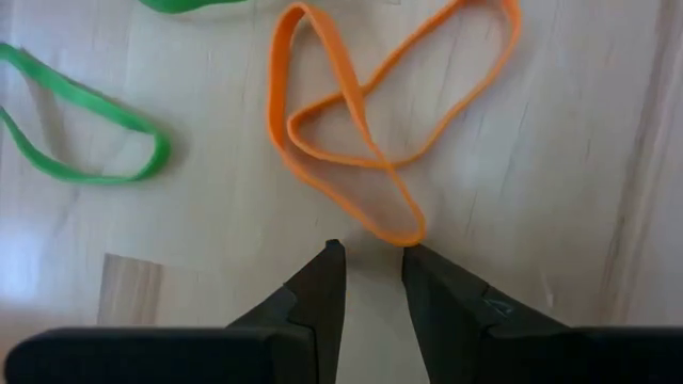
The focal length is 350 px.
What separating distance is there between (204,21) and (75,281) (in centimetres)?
10.0

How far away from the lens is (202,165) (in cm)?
11.3

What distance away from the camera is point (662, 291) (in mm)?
102

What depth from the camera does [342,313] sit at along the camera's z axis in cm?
8.7

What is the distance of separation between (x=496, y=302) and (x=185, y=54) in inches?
4.46

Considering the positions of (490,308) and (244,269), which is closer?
(490,308)

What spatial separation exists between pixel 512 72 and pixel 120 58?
4.90 inches

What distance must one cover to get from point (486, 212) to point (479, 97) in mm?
35

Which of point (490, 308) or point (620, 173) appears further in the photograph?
point (620, 173)

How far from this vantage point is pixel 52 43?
0.377ft

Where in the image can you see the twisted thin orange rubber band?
(363,128)

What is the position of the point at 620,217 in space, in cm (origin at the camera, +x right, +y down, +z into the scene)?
(8.2, 0.6, 10.1)

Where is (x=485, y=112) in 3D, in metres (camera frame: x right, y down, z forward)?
(0.042, -0.025, 0.103)

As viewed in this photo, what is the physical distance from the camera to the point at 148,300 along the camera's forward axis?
11.9 centimetres

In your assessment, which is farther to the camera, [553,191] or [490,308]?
[553,191]

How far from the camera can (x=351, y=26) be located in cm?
10.5

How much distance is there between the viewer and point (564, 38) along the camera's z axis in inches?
3.90

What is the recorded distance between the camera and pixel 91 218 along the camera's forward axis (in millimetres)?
119
